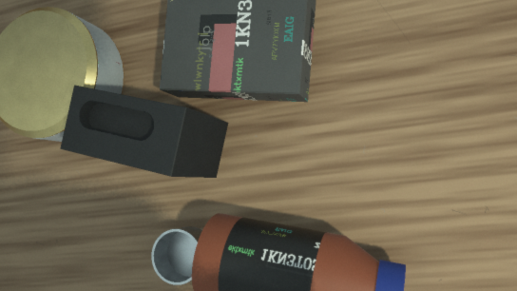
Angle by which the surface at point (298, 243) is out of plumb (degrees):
40°
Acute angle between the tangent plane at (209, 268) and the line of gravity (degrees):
87°
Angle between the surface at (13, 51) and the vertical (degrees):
90°
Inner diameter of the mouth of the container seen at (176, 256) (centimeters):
3.0 centimeters
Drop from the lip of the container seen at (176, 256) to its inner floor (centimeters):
1.6 centimeters
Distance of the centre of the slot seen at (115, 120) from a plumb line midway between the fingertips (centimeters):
13.7 centimeters
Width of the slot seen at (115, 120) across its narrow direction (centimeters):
1.6 centimeters
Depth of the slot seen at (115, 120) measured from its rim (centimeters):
0.8 centimeters
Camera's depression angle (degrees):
71°
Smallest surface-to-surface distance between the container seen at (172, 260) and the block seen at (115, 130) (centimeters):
3.4 centimeters
